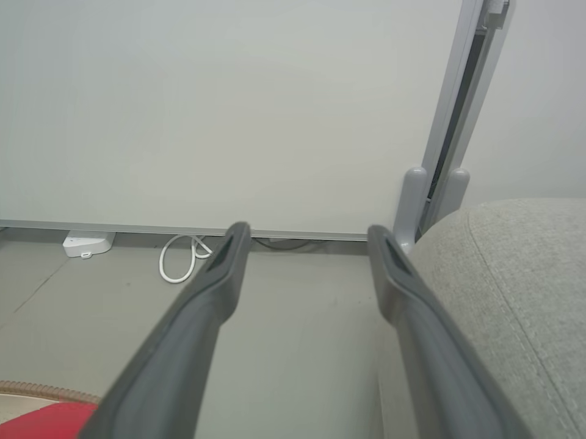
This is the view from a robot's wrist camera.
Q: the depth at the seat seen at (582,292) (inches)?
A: 6.3 inches
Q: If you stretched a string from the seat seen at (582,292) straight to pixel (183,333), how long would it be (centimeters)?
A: 21.5 centimeters
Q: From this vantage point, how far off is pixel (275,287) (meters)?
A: 0.618 meters
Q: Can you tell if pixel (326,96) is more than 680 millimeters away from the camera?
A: no
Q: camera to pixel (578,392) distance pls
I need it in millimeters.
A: 125 millimeters
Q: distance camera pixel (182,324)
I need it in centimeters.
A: 7.1 centimeters
